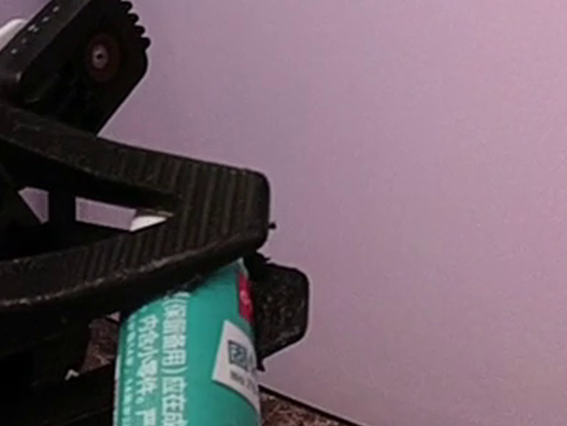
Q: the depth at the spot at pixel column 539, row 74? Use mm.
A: 547 millimeters
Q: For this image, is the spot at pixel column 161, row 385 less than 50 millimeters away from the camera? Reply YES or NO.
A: NO
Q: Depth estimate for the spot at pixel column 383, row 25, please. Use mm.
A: 614 millimeters
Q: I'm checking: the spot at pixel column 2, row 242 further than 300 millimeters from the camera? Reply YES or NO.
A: NO
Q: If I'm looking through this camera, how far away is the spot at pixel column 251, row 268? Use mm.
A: 128 millimeters
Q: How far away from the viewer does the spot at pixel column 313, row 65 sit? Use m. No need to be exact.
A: 0.66 meters
